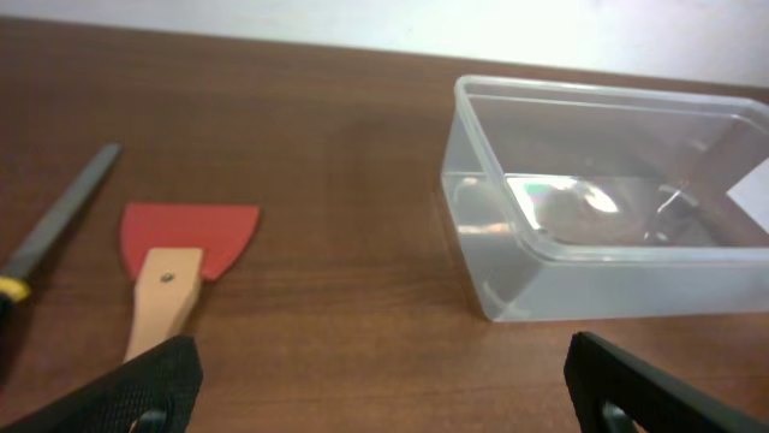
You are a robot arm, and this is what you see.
Placing a thin print of this photo face up on a lightbox and looking down, which side would the orange flat-bladed scraper appear on: right or left? -> left
If the orange flat-bladed scraper were nudged toward the picture's centre line, which way would it travel, right or left? -> right
For someone looking through this camera's viewfinder, is the container at <604, 179> on their left or right? -> right
